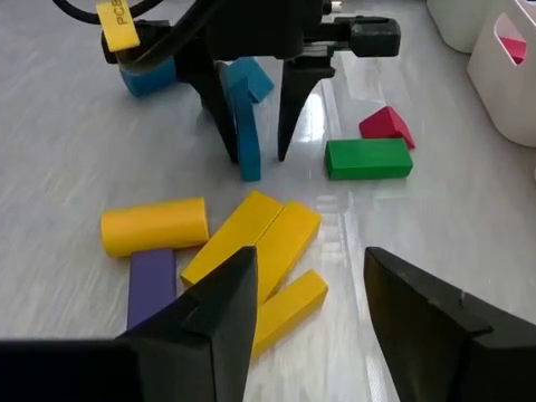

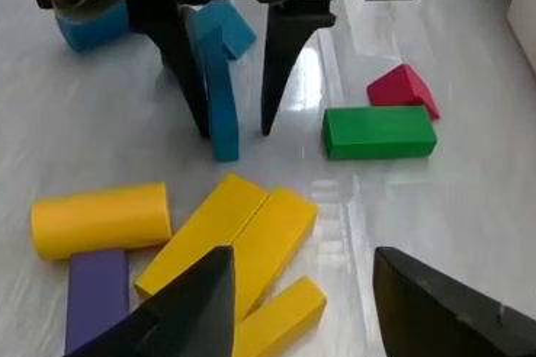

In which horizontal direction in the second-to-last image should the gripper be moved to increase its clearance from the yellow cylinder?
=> right
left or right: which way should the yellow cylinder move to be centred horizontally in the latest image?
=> right
